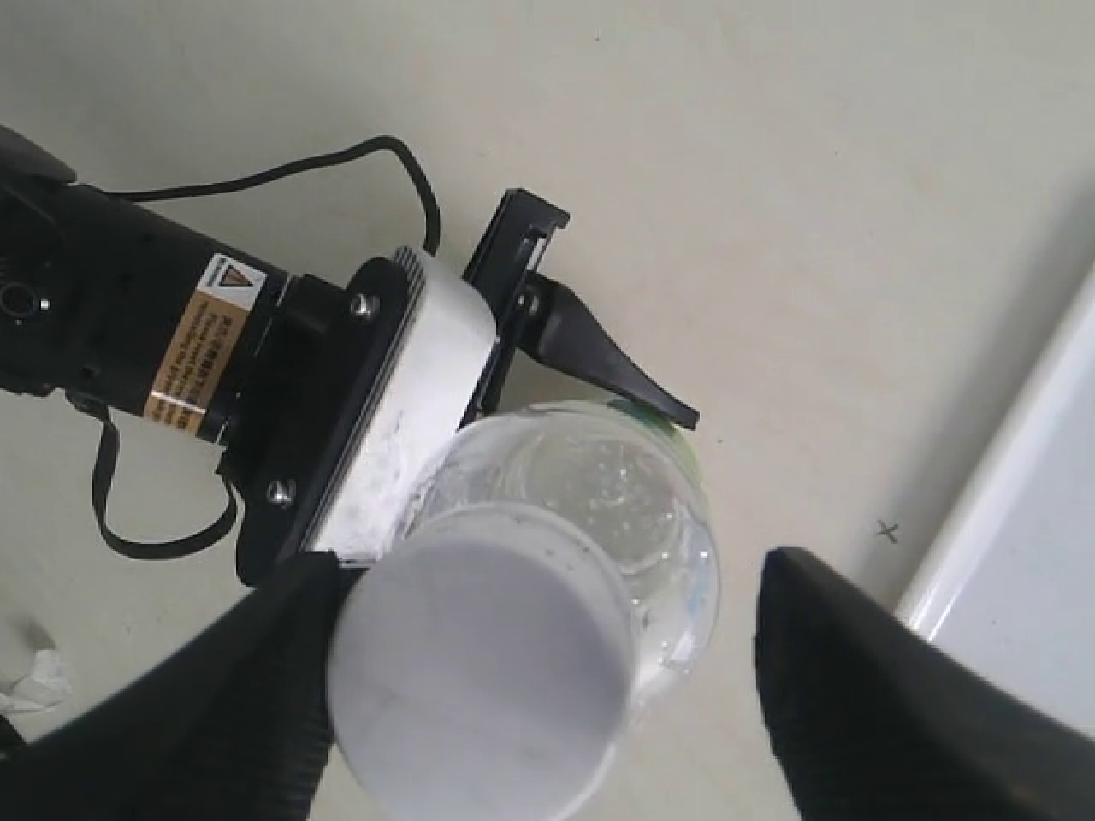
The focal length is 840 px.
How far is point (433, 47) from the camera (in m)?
0.36
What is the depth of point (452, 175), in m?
0.36
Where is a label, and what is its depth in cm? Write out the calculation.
Position in the image: (230, 286)
Endpoints: (167, 423), (239, 262)
Span in the image = sqrt((239 - 167)**2 + (423 - 262)**2) = 176 px
True span ~ 5.1 cm
Distance from the camera = focal length * true span / span in the image = 840 * 5.1 / 176 = 24.3 cm
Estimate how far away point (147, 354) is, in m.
0.23
